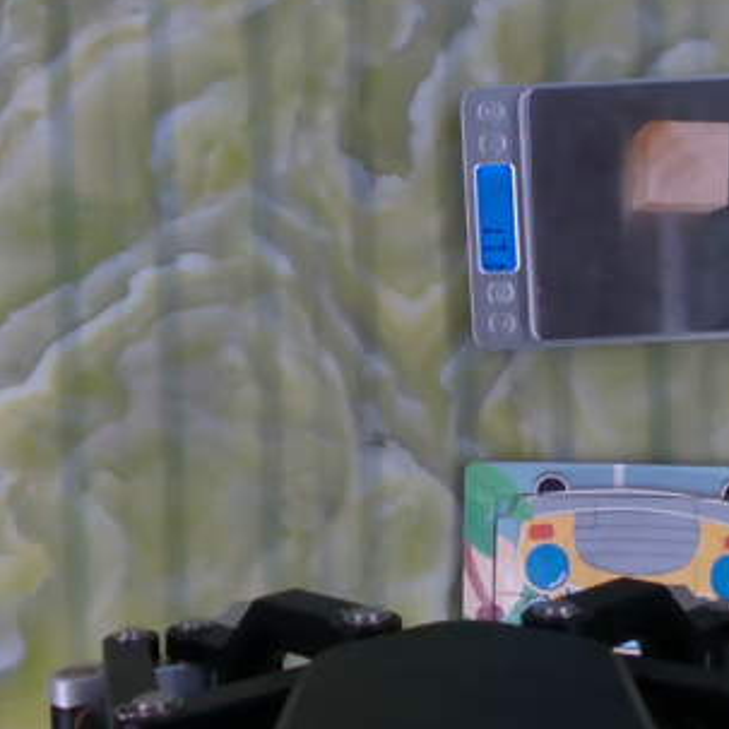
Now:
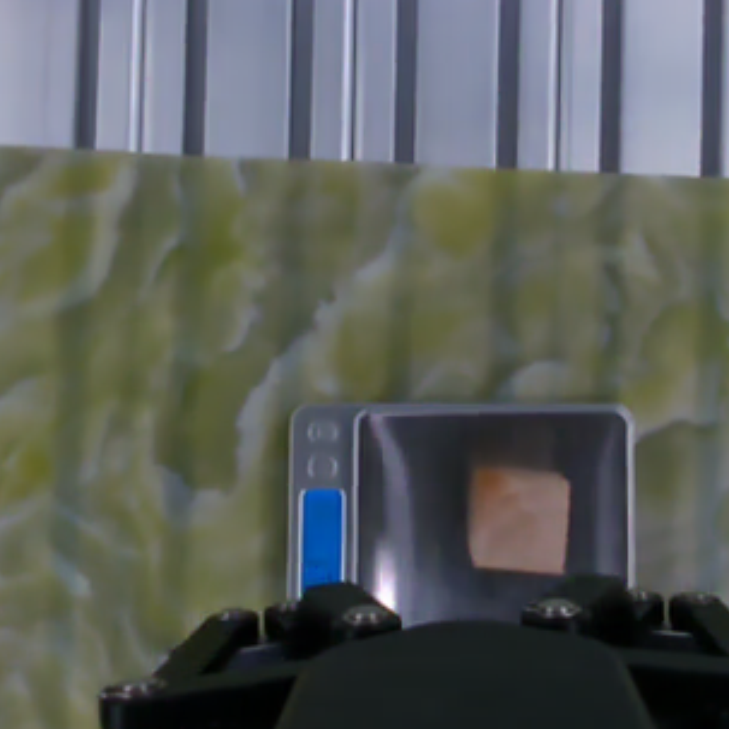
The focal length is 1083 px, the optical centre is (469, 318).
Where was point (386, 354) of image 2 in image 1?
[542, 43]
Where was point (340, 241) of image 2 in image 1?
out of view
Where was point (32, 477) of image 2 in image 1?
[230, 170]
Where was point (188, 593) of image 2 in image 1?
[378, 270]
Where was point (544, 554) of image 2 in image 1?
[710, 190]
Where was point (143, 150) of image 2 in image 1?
out of view
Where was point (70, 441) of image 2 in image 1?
[262, 136]
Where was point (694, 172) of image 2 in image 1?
out of view
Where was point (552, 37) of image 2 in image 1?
out of view
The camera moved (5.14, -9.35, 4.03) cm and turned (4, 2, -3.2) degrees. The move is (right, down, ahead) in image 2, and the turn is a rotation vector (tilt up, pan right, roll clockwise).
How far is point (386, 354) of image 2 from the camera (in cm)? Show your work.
Match in image 1: (542, 43)
Lens distortion: small
With the camera's turn undone = (542, 43) rotated by (-4, -2, 3.2) degrees = (516, 126)
Parallax in y = 126 − 354 = -228 px
Pixels from centre = 126 − 318 = -192 px
Depth = (focal length × move down − pixels from centre × move ahead) ÷ parallax = (1083 × (-9.35) − (-192) × 4.03) ÷ (-228) = (-10126.05 − (-773.76)) ÷ (-228) = -9352.29 ÷ (-228) = 41.0 cm
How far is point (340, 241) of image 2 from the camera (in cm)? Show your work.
Match in image 1: out of view, so can't triangulate
Estimated depth ≈ 41.4 cm
